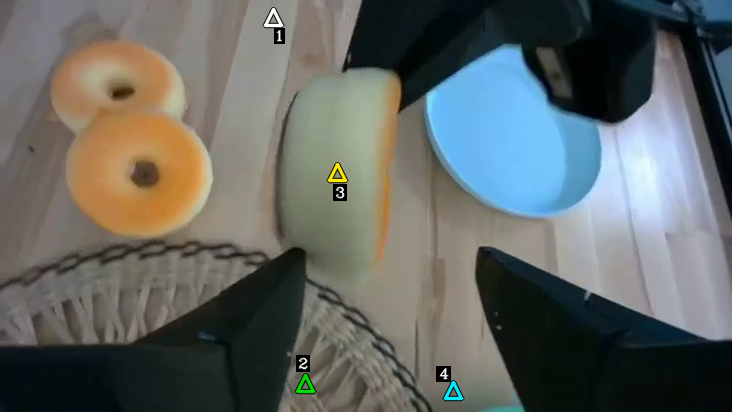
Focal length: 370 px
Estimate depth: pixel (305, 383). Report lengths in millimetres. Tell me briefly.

Its depth is about 245 mm.

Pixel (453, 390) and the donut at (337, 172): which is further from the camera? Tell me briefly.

It's pixel (453, 390).

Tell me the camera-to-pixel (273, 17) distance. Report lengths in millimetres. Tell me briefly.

Its depth is about 342 mm.

